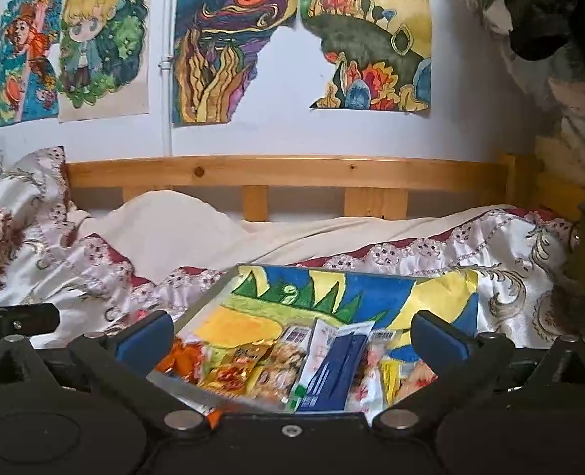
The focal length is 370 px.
Which has the larger depth value, pixel (112, 28) or pixel (67, 256)?
Answer:
pixel (112, 28)
Could you figure out which of pixel (560, 101) and pixel (391, 120) is farther away?
Answer:
pixel (391, 120)
Is the distance from the camera to pixel (299, 305) greater than the distance to pixel (194, 94)?
Answer:
no
How far is pixel (430, 25) located from pixel (112, 28)? Roughly is fine. Write numbers in words.
Answer:
sixty-seven centimetres
Estimate the camera's range to pixel (430, 25). Roughly is fine. Write numbers in words.
Answer:
sixty centimetres
